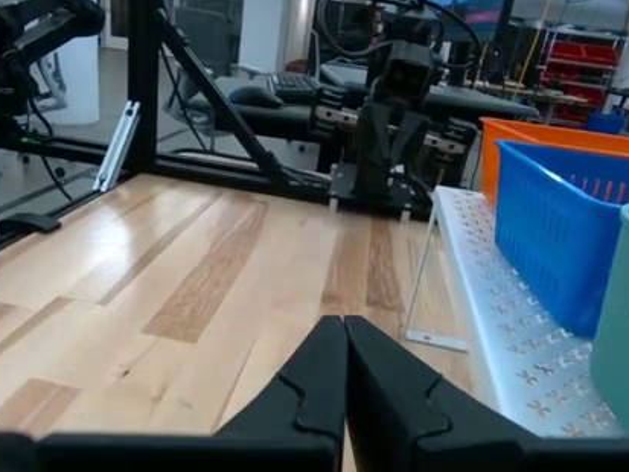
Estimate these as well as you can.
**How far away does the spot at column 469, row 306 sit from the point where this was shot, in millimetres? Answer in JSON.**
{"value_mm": 218}

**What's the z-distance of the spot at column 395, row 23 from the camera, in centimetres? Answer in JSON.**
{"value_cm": 57.1}

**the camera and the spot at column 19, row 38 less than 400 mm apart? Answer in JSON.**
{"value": false}

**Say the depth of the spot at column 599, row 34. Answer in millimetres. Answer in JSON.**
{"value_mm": 3700}

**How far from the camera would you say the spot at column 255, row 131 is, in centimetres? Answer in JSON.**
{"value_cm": 113.8}

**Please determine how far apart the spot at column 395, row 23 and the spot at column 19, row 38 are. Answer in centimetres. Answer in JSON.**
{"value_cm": 63.3}

